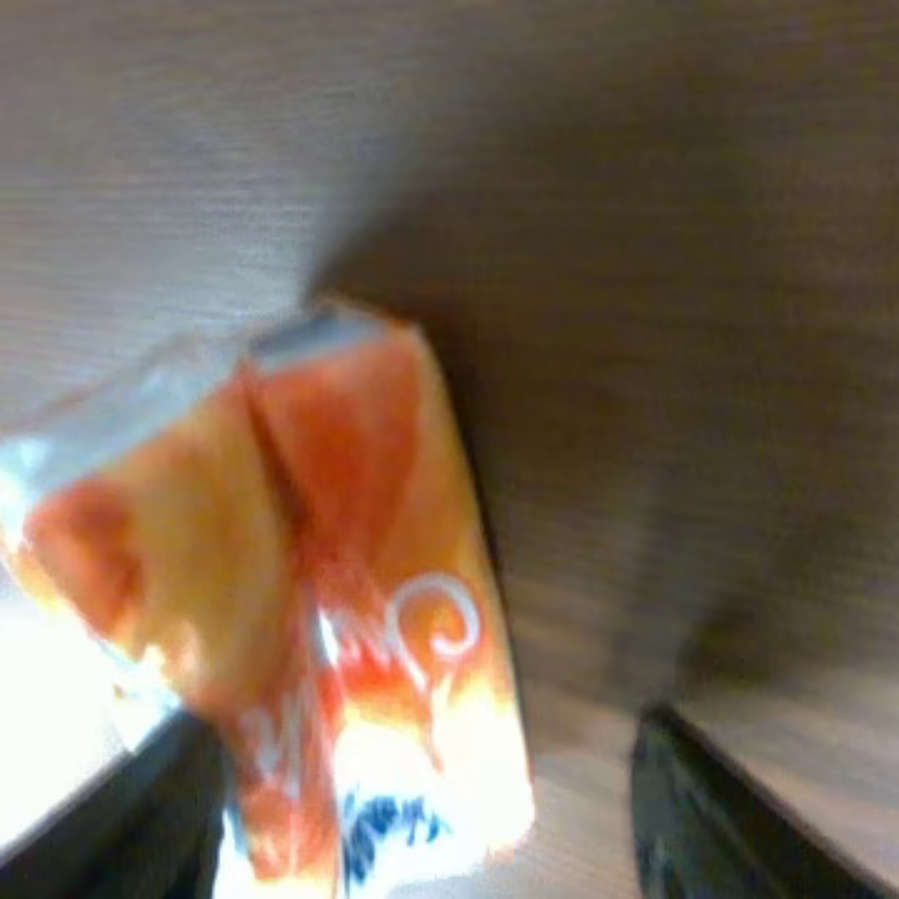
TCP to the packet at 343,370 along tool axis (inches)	0.2
